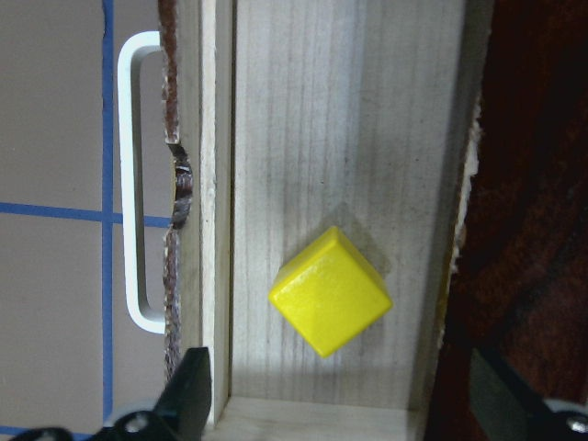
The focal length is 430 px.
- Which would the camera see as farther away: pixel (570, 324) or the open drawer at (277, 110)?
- I'd go with the open drawer at (277, 110).
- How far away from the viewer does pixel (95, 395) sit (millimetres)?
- Somewhere near 440 millimetres.
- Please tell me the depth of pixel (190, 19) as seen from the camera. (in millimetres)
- Around 200 millimetres.
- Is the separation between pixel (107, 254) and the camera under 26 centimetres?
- No.
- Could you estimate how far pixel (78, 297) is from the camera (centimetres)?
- Roughly 42.2 centimetres from the viewpoint.
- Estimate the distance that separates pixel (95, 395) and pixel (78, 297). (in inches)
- 4.2 inches or so.
